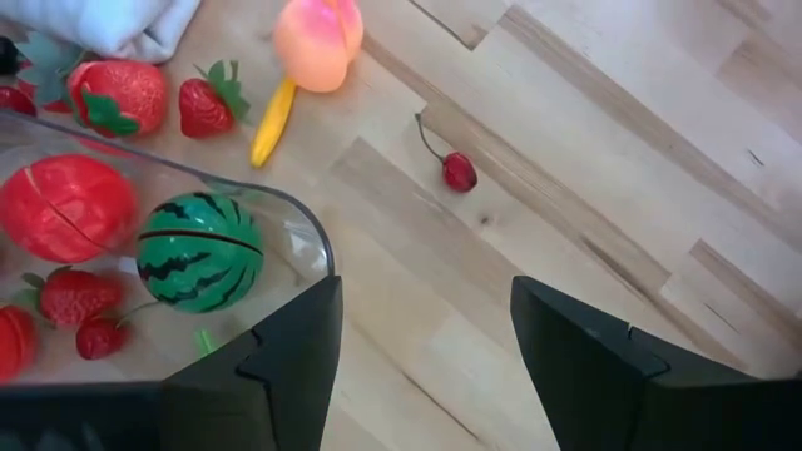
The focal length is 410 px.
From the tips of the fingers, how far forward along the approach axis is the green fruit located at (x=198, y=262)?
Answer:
about 7.5 cm
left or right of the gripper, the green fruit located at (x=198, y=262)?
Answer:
left
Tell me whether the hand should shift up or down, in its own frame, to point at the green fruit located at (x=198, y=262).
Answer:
down
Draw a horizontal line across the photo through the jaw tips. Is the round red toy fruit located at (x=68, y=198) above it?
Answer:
yes
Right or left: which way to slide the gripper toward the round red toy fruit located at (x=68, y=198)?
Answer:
left
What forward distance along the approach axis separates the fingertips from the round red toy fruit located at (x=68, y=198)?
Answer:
about 9.2 cm
